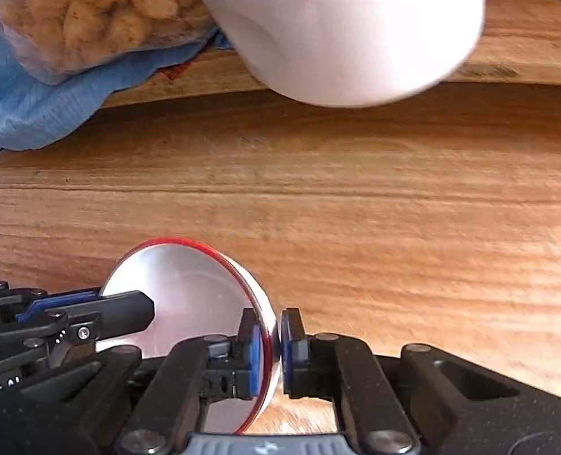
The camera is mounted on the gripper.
Would the spot at 10,255 be more than 6 inches from the camera in this shot?
(a) Yes
(b) No
a
The spot at 398,17 is it farther from camera than the spot at 303,211?
(a) No
(b) Yes
a
I want to know how far the spot at 28,400 is from the camera.
(a) 2.4 inches
(b) 4.5 inches
a
Please compute the straight-line distance between the spot at 295,190 and the spot at 177,406.
(a) 4.6 inches
(b) 7.0 inches
(c) 10.6 inches
b
Assess if the spot at 177,406 is at a larger distance from the camera than the spot at 48,25.
(a) Yes
(b) No
b
